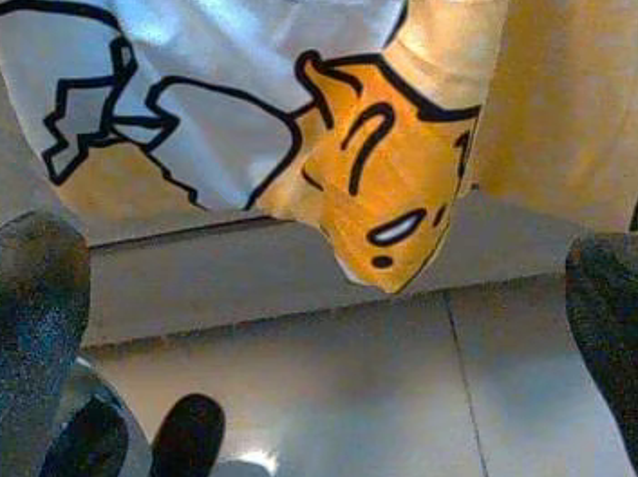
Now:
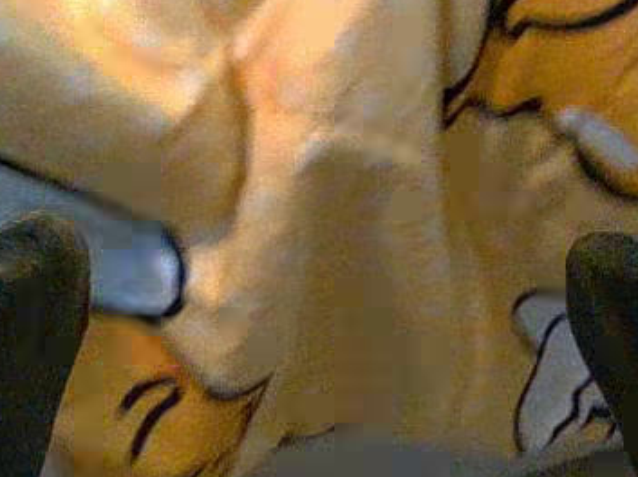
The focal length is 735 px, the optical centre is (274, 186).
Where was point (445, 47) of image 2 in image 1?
out of view
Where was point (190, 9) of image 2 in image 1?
out of view
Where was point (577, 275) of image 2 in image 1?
on the gripper
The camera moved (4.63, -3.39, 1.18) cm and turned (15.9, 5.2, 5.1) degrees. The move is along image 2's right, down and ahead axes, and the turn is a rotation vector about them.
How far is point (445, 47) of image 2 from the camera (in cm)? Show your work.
In image 1: out of view, so can't triangulate
Estimated depth ≈ 26.8 cm
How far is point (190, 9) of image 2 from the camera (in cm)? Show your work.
In image 1: out of view, so can't triangulate
Estimated depth ≈ 27.6 cm
